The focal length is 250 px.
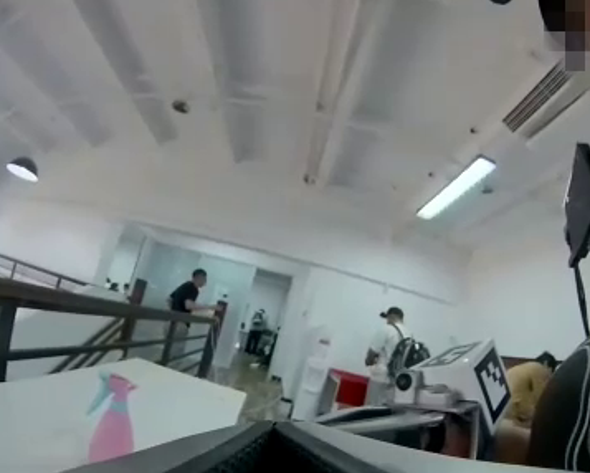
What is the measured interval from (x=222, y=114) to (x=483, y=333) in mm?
5003

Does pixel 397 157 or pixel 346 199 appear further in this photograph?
pixel 346 199

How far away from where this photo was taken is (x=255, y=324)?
7038mm

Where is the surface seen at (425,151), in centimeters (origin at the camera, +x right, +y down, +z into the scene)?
(173.1, -118.7, 325.9)

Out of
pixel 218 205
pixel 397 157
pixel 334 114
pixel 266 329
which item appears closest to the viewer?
pixel 334 114

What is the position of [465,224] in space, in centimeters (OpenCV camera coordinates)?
(283.6, -32.0, 391.1)

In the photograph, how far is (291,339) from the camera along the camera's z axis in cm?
529.9

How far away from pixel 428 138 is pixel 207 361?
4382 mm

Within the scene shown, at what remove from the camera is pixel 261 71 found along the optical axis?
2.890 m

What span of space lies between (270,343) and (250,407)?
13.266 ft

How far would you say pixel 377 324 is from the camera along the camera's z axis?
3.751 m

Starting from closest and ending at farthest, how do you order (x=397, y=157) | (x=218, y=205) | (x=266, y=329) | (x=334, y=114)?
1. (x=334, y=114)
2. (x=397, y=157)
3. (x=218, y=205)
4. (x=266, y=329)

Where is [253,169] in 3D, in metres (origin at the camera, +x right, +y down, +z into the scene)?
(-0.727, -1.229, 4.565)

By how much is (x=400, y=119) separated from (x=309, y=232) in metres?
2.114

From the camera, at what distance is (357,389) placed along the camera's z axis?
2580 millimetres

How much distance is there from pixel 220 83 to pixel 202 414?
3.525m

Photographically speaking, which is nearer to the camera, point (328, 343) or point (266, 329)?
point (328, 343)

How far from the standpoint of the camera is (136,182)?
4.320m

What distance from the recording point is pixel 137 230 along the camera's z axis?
213.04 inches

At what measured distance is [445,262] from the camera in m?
4.211

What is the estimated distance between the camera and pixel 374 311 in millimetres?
3824

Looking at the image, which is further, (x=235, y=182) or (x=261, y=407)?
(x=235, y=182)

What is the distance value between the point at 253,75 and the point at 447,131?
2.384m
